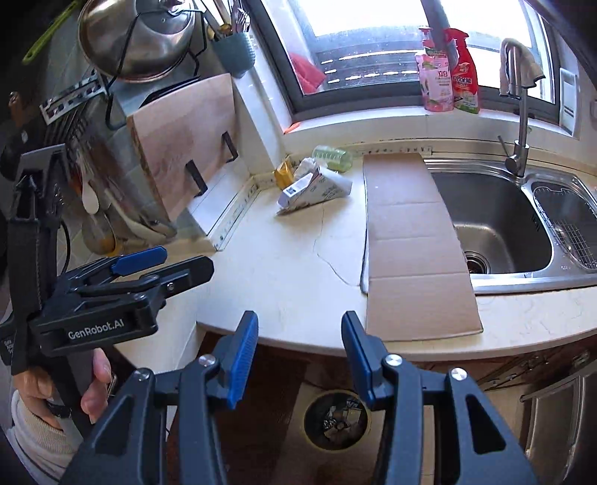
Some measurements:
Is the camera more than 80 cm away from the flat cardboard sheet at pixel x=414, y=246? Return a boolean.
Answer: False
What's the range from the camera to the yellow packet at pixel x=284, y=174? Answer in centimeters. Round it. Just the number.
Answer: 59
What's the distance to the green plastic bottle at pixel x=332, y=153 from the camera position? Answer in centimeters. Round it. Just the number.
Answer: 56
How far is the flattened printed carton at pixel x=313, y=190 from me, looking through this camera? Answer in centimeters. Round it. Just the number.
Answer: 48
Tell me the distance between the camera and the round bin at pixel x=336, y=418. Answer in centimeters. Round it. Just the number.
Answer: 75
